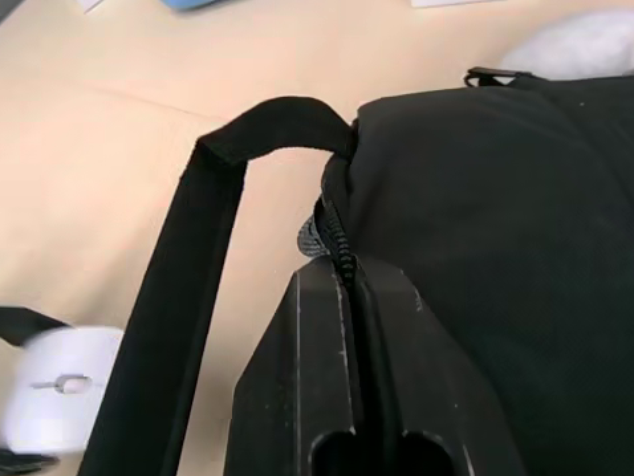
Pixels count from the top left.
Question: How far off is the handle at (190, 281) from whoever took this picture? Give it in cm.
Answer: 10.8 centimetres

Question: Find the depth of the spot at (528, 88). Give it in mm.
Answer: 226 millimetres

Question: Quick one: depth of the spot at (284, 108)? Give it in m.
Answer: 0.123 metres

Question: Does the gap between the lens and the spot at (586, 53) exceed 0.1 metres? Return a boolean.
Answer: True

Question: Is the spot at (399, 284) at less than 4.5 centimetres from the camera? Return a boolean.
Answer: False

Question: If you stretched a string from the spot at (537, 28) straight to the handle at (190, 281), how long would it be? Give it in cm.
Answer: 28.4 centimetres

